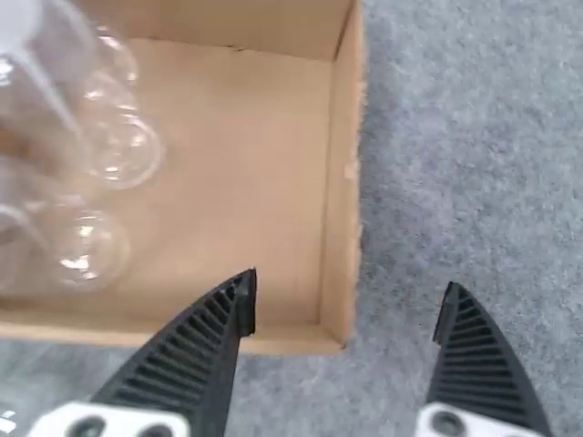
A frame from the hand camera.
Roughly how far is the spot at (x=266, y=92) from the spot at (x=352, y=274) in the actual scene?
=> 12.9 cm.
Which is nearer to the camera, would you say: the spot at (x=89, y=421) or the spot at (x=352, y=274)?
=> The spot at (x=89, y=421).
Tell me how far into the scene the spot at (x=387, y=49) sits, measured from the camera.
=> 24.5 cm.
How far is the spot at (x=487, y=72) from me, looking through this camera?
=> 24.7 cm.
